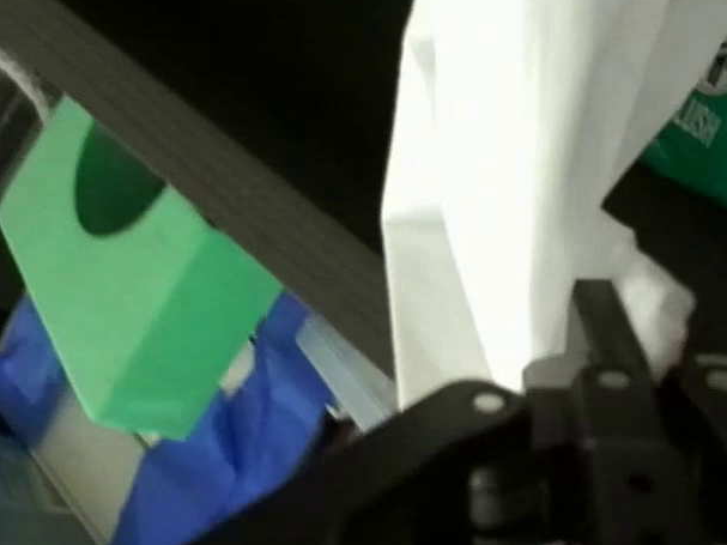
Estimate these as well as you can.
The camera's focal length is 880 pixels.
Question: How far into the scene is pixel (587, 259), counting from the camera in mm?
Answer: 164mm

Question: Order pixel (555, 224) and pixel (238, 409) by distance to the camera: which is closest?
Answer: Pixel (555, 224)

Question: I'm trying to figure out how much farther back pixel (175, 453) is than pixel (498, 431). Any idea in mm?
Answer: 280mm

